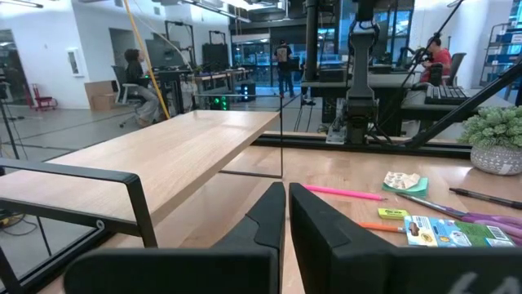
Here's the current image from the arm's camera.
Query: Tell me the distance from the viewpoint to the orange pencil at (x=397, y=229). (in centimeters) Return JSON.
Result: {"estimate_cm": 38.7}
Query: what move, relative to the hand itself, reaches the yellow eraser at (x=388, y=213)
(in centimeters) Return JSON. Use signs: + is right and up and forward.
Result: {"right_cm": 19.2, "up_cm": -18.7, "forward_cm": 26.9}
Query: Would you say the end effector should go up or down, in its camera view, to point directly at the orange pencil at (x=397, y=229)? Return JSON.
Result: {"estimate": "down"}
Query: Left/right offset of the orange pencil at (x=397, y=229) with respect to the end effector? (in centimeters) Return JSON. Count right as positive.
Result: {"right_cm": 18.8}
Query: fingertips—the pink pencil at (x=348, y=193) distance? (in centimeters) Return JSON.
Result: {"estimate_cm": 42.2}
